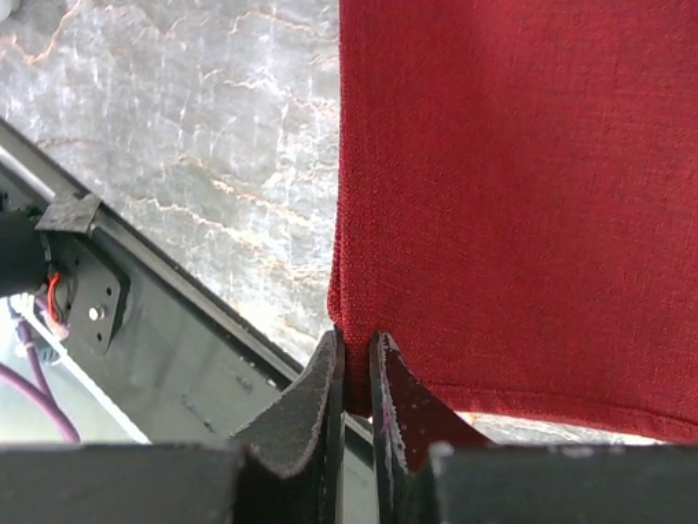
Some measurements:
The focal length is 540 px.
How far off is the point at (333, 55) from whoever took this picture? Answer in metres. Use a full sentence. The z-distance from the camera to the point at (333, 55) is 0.256 m.
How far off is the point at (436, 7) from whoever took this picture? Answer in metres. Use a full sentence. The z-distance from the camera to the point at (436, 7) is 0.193 m.
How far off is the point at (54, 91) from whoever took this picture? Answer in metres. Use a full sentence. The z-distance from the camera to the point at (54, 91) is 0.389 m.
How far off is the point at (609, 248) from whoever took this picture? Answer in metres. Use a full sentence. The z-distance from the camera to the point at (609, 248) is 0.190 m.
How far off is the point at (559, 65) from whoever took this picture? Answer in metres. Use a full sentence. The z-distance from the camera to the point at (559, 65) is 0.189 m.
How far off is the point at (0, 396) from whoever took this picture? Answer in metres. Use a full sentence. The z-distance from the camera to the point at (0, 396) is 0.526 m.
